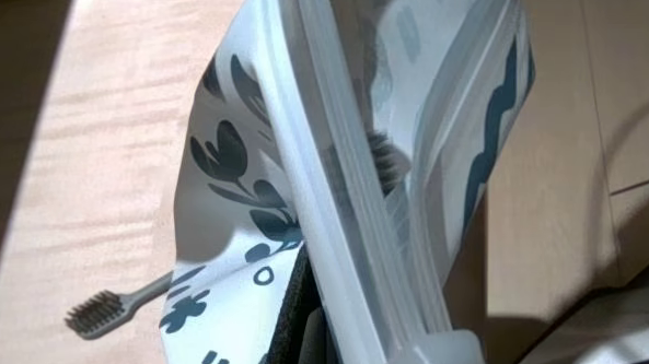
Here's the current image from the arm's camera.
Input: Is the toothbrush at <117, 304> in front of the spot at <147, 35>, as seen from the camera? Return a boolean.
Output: True
